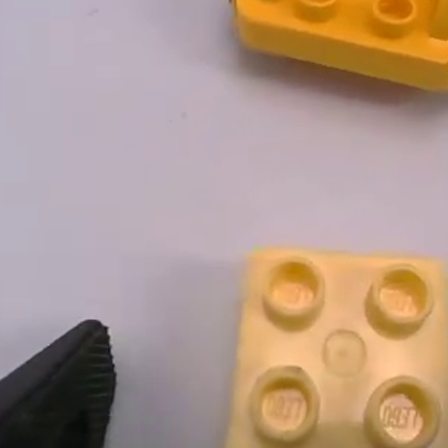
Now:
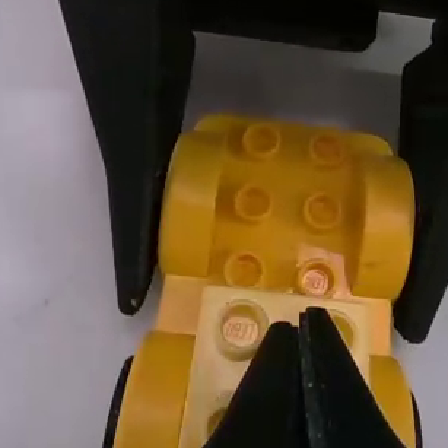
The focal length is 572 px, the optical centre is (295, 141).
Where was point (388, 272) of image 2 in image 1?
moved
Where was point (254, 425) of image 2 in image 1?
on the gripper
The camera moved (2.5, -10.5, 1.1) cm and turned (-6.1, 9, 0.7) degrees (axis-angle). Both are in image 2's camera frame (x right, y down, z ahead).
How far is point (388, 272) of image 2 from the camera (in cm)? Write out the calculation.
Match in image 1: it moved, so can't triangulate
Depth ≈ 11.5 cm
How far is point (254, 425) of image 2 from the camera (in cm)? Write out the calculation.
Match in image 1: it moves with the camera, so can't triangulate
Depth ≈ 6.0 cm
